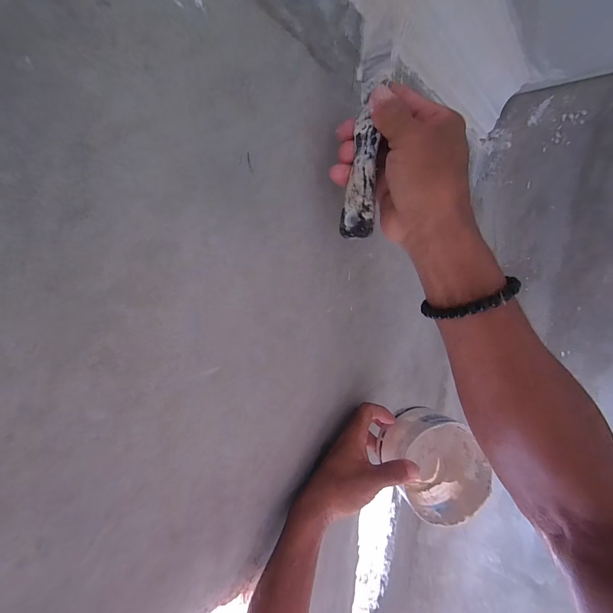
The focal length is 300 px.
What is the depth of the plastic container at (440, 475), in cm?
36.6
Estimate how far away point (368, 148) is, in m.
0.23
